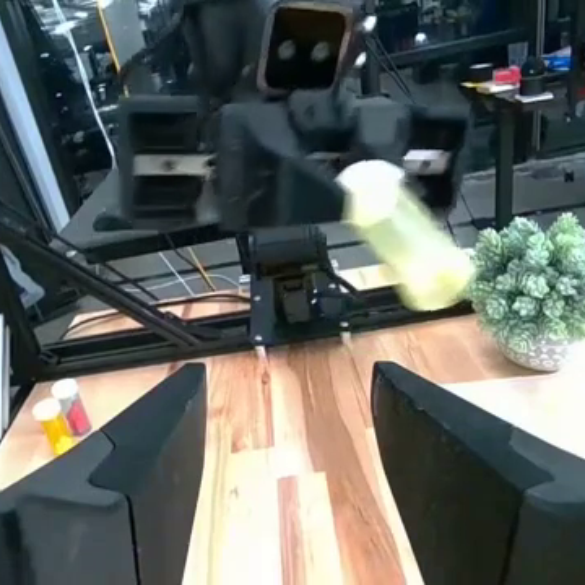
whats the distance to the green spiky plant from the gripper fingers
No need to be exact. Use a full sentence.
From the end effector fingertips to the green spiky plant it is 443 millimeters.
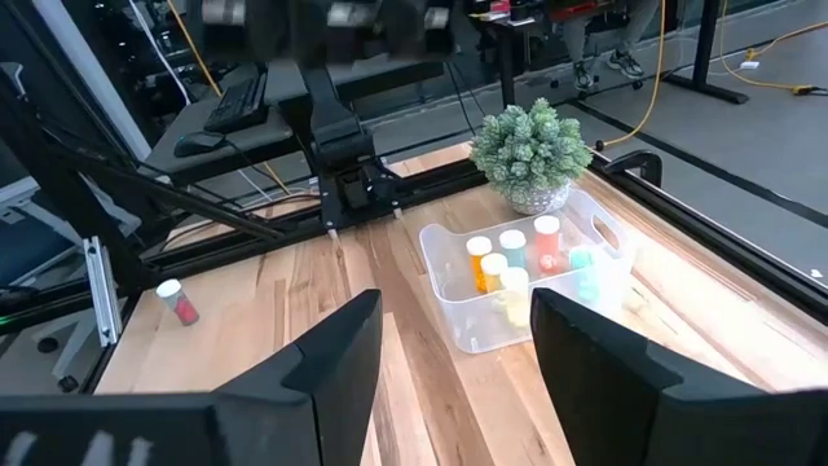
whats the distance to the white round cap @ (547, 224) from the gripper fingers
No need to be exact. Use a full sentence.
From the end effector fingertips to the white round cap @ (547, 224) it is 378 millimeters.
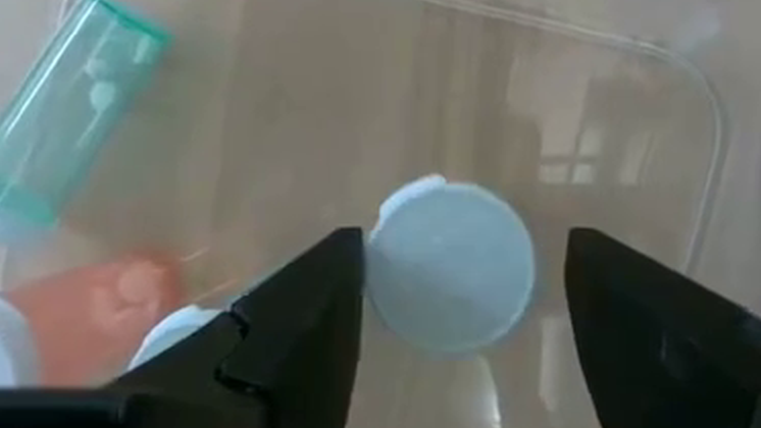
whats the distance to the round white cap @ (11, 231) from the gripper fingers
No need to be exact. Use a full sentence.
From the end effector fingertips to the round white cap @ (11, 231) it is 116 millimeters.
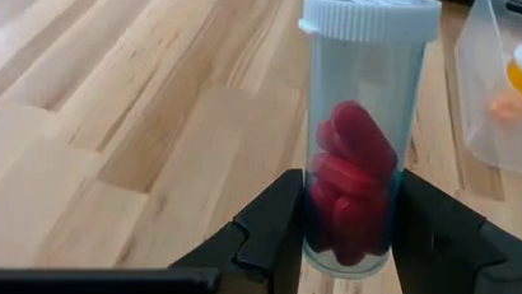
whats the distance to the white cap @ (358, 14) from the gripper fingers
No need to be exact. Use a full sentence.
From the end effector fingertips to the white cap @ (358, 14) it is 50 millimeters.
